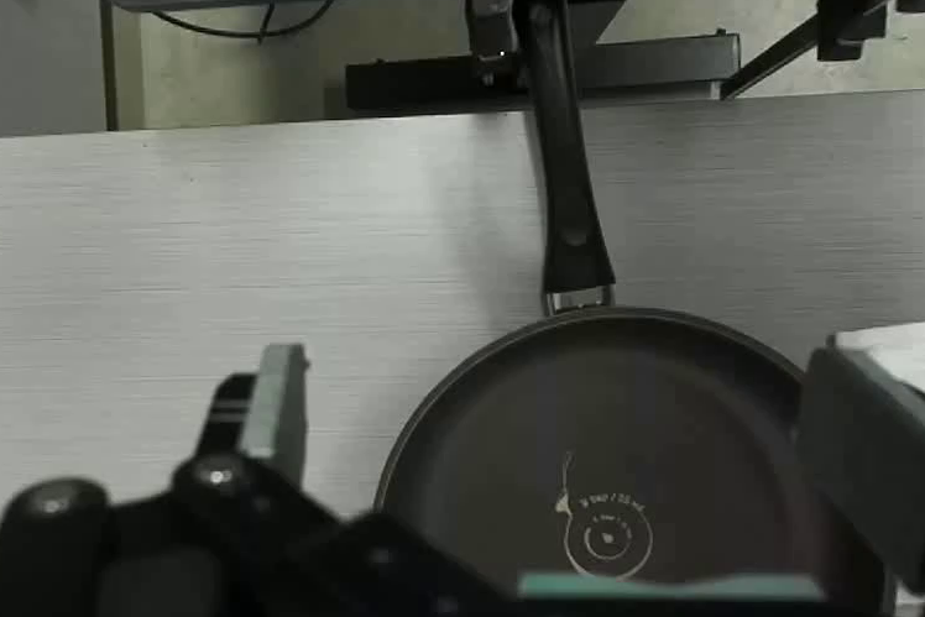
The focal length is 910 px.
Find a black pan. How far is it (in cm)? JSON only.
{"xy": [595, 456], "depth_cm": 61.2}
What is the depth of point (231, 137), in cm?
63.1
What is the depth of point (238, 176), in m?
0.632
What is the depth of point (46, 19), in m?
1.245
